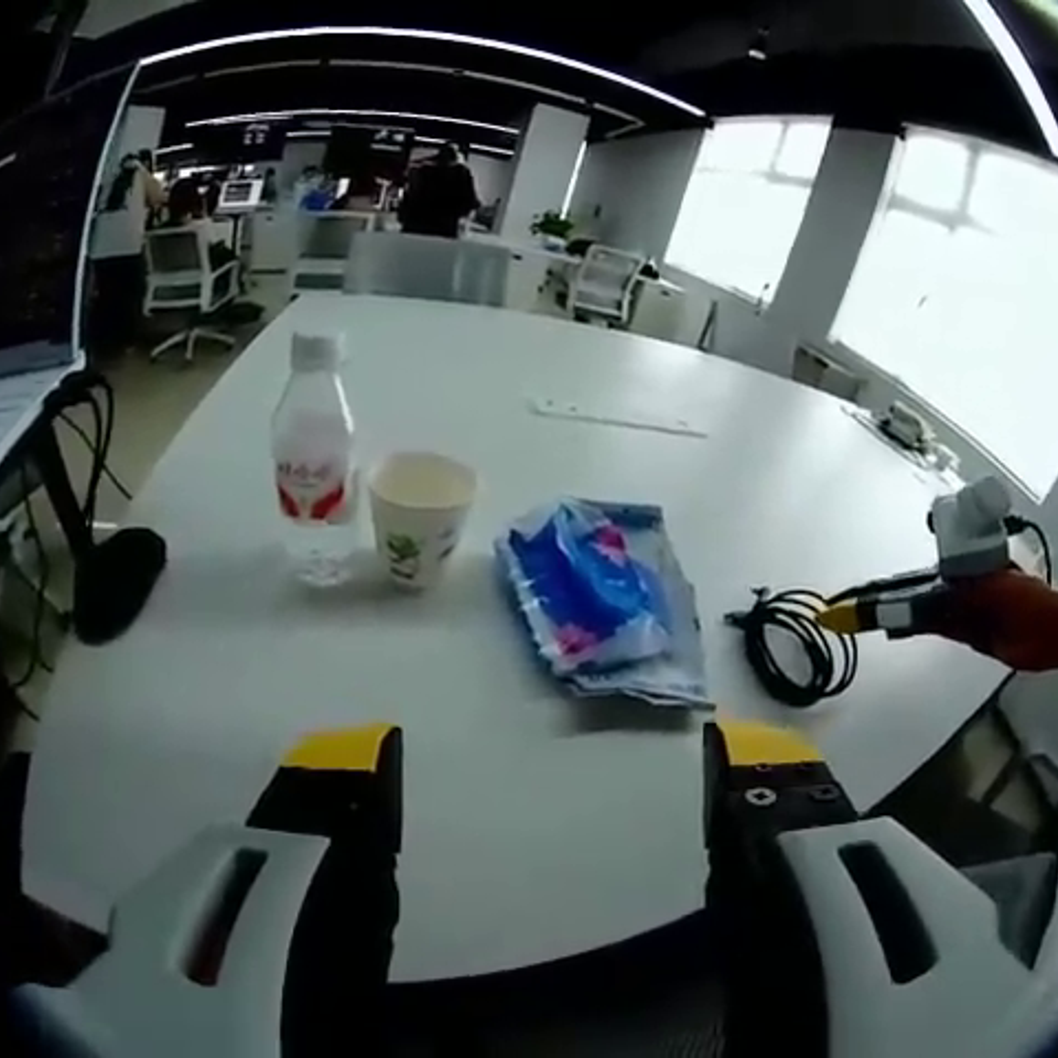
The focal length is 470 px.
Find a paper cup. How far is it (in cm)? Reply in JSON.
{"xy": [419, 490], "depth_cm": 30.5}
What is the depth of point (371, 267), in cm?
99.3
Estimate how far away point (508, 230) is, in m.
4.972
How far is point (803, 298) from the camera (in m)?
2.670
